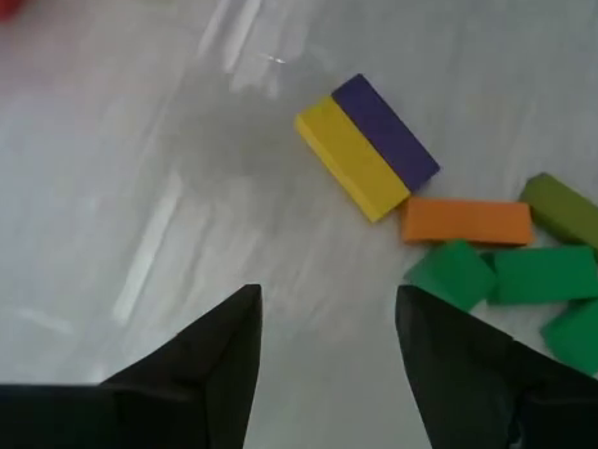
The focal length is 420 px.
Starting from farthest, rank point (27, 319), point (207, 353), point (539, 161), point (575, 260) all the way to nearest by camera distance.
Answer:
point (539, 161) > point (575, 260) > point (27, 319) > point (207, 353)

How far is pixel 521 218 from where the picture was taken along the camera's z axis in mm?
242

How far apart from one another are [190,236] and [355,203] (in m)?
0.097

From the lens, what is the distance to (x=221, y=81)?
0.256 metres

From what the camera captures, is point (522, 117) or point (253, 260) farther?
point (522, 117)

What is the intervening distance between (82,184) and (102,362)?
99mm

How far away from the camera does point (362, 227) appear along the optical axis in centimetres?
24.6

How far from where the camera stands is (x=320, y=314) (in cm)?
23.3

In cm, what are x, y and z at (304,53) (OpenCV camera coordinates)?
(0.3, -10.9, 26.6)

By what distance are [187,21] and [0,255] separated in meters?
0.178

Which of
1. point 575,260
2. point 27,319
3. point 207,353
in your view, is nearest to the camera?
point 207,353

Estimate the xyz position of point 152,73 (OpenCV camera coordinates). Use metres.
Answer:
(-0.090, -0.092, 0.252)

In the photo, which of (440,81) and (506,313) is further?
(440,81)

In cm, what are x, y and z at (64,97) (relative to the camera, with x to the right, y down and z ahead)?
(-14.0, -7.6, 24.3)

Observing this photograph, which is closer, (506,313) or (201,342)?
(201,342)

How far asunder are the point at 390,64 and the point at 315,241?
0.126 m

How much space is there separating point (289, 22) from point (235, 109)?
71 mm

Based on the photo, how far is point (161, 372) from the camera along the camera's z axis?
60 mm

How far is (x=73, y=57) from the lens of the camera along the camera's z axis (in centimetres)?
24.8

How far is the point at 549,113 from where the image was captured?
276 millimetres

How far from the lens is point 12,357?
21.1 centimetres

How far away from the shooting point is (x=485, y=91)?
0.274 meters

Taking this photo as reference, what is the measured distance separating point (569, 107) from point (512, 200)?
0.079 m
